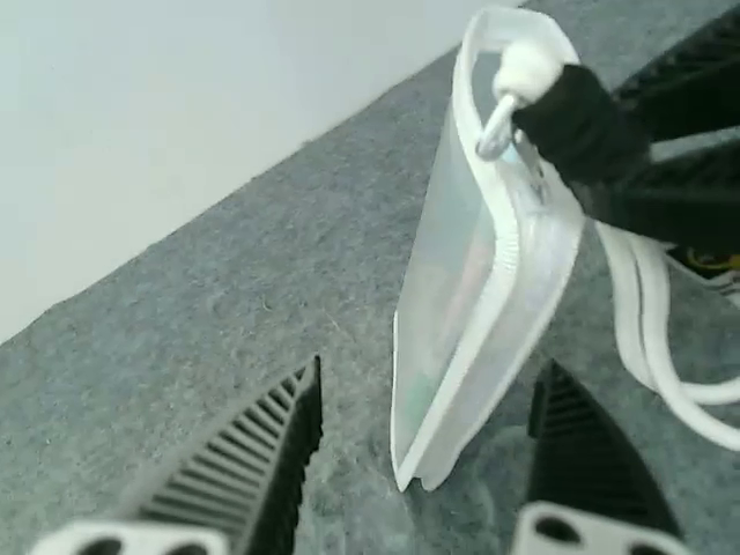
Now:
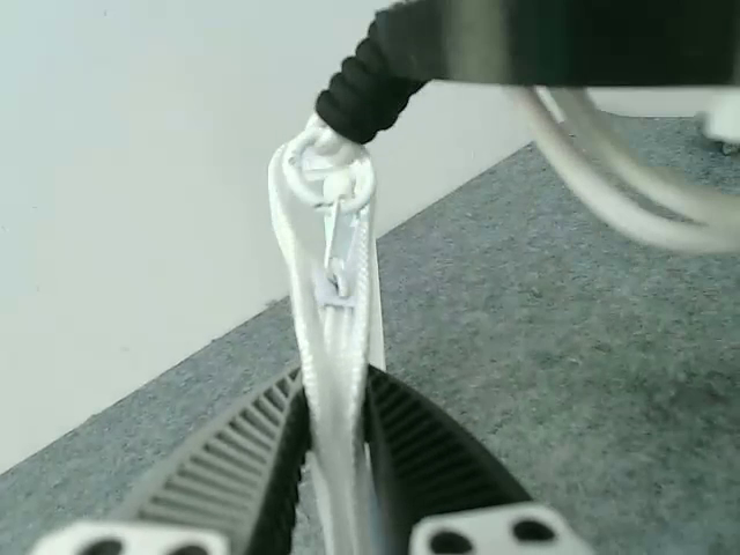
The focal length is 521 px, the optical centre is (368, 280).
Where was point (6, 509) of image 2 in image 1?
[90, 317]
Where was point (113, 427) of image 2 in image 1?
[174, 252]
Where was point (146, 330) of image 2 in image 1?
[190, 165]
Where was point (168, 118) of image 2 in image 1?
out of view
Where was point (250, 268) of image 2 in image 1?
[284, 107]
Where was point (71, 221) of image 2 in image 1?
[111, 54]
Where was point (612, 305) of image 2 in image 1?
hidden
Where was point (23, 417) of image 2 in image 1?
[90, 241]
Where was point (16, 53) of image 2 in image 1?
out of view
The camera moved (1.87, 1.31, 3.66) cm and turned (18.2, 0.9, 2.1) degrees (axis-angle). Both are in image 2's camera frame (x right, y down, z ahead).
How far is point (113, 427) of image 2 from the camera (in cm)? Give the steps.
In image 1: (174, 252)
Lens distortion: small
With the camera's turn undone = (174, 252) rotated by (-18.2, -0.9, -2.1) degrees = (159, 429)
Disparity in x = 159 - 113 = 46 px
Pixels from centre = 159 - 368 = -209 px
Depth = (focal length * move right - pixels from centre * move ahead) / disparity = (521 * 1.87 - (-209) * 3.66) / 46 = (974.27 - (-764.94)) / 46 = 1739.21 / 46 = 37.8 cm
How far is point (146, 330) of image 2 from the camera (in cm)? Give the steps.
In image 1: (190, 165)
Lens distortion: small
With the camera's turn undone = (190, 165) rotated by (-18.2, -0.9, -2.1) degrees = (183, 339)
Disparity in x = 183 - 146 = 37 px
Pixels from centre = 183 - 368 = -185 px
Depth = (focal length * move right - pixels from centre * move ahead) / disparity = (521 * 1.87 - (-185) * 3.66) / 37 = (974.27 - (-677.1)) / 37 = 1651.37 / 37 = 44.6 cm
